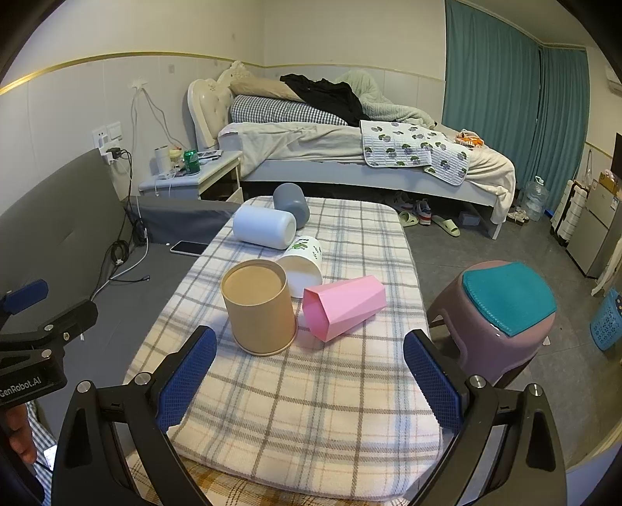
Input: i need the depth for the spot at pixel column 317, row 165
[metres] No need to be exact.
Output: ~1.3 metres.
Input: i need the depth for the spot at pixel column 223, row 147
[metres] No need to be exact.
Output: ~1.3 metres.
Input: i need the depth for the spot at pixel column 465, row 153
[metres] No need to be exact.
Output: ~1.1 metres.
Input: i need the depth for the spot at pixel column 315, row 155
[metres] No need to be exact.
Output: ~1.3 metres.
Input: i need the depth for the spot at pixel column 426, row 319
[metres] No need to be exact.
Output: ~0.3 metres.
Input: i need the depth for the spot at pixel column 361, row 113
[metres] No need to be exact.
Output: ~1.4 metres.
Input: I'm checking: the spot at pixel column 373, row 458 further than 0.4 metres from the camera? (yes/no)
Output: No.
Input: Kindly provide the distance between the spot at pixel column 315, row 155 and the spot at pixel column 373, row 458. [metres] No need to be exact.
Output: ~1.4 metres.
